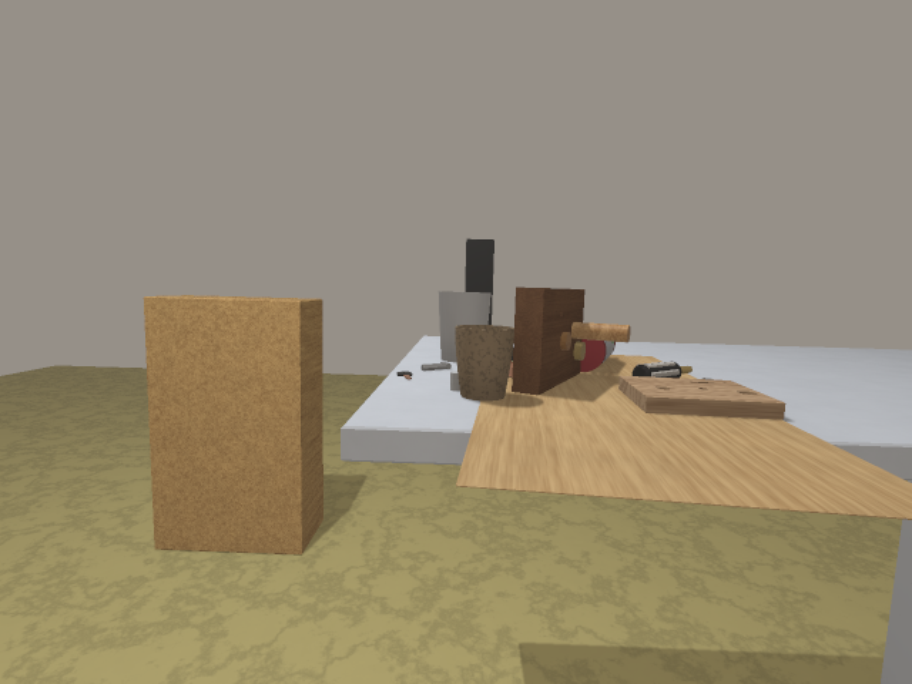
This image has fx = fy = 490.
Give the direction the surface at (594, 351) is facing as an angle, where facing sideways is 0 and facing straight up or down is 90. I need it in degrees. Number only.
0

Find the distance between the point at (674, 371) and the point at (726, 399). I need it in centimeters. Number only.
15.0

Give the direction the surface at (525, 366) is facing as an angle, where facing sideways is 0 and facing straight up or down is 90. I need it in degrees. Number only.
0

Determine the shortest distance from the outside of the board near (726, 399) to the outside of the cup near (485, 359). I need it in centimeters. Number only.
12.7

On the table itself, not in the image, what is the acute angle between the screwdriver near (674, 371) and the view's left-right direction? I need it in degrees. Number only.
34

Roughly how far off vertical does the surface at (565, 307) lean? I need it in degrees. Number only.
0

